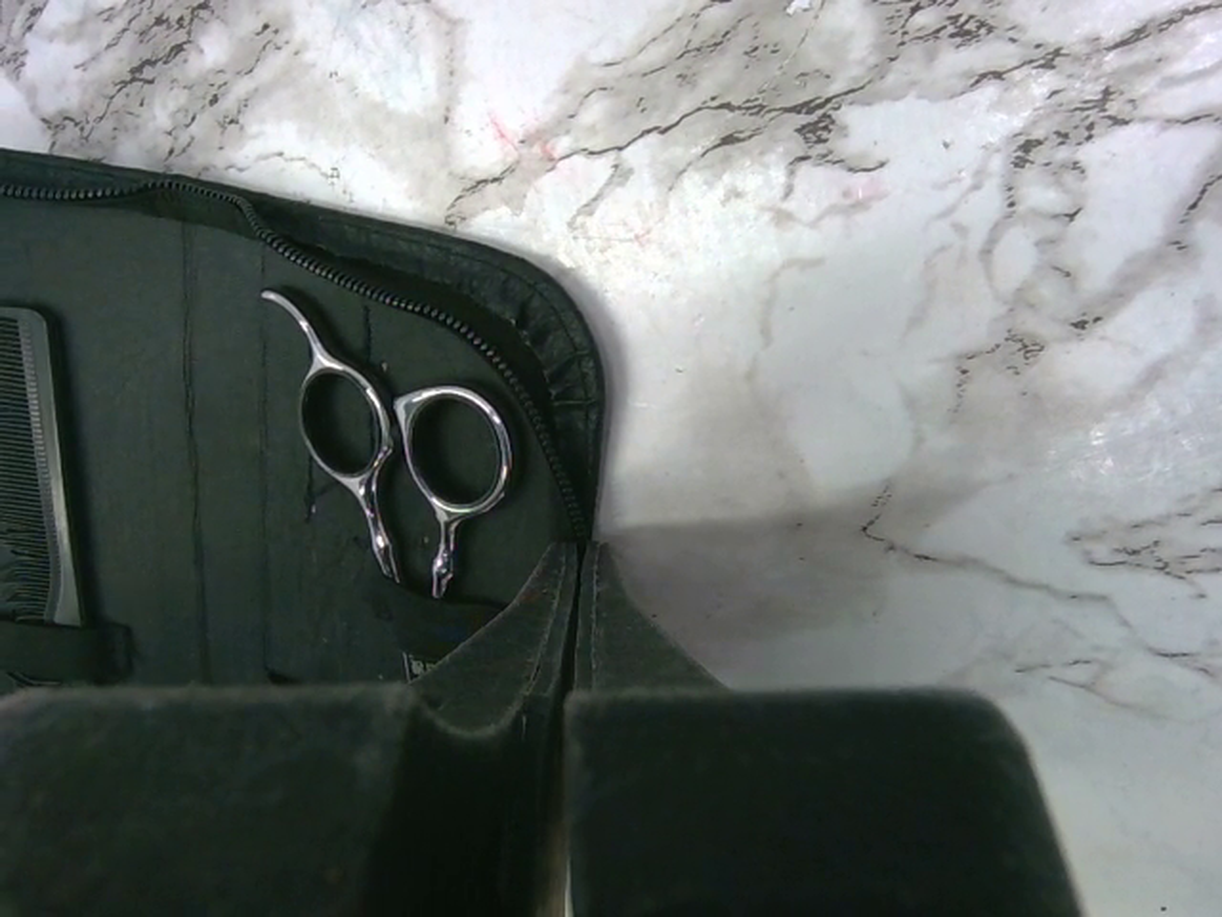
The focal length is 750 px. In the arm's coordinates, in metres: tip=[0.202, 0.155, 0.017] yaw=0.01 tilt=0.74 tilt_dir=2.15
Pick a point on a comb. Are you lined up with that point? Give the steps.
Comb: pixel (41, 478)
Where the gripper would land if it went straight down: (598, 551)
Offset right in the image ≈ -0.149 m
Offset up in the image ≈ 0.005 m
Image right, in the arm's axes = (cos(yaw), sin(yaw)) = (cos(0.01), sin(0.01)) = (1.000, 0.010)
Image up, in the arm's axes = (-sin(yaw), cos(yaw)) = (-0.010, 1.000)
Move = offset right × image right + offset up × image up = -0.149 × (1.000, 0.010) + 0.005 × (-0.010, 1.000) = (-0.149, 0.004) m
Goal = tip + move = (0.202, 0.155) + (-0.149, 0.004) = (0.053, 0.159) m
Distance to move = √((-0.149)² + 0.004²) = 0.149 m
Lined up (within 0.02 m)? 0.149 ≥ 0.02, so no
